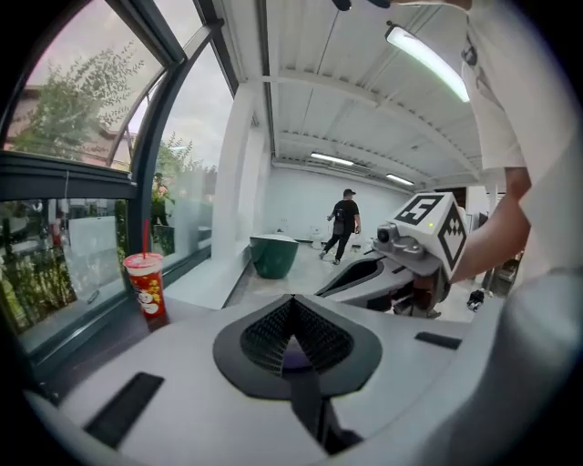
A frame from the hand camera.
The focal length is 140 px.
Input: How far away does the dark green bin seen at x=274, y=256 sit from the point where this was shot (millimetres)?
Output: 1869 mm.
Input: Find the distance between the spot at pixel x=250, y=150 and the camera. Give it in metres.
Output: 2.11 m.
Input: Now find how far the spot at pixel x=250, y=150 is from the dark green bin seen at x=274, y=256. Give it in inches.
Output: 71 in.
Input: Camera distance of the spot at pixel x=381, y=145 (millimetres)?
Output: 2665 mm.
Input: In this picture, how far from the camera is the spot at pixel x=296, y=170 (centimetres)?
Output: 420 cm.
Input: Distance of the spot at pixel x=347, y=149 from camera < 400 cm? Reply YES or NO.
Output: YES.
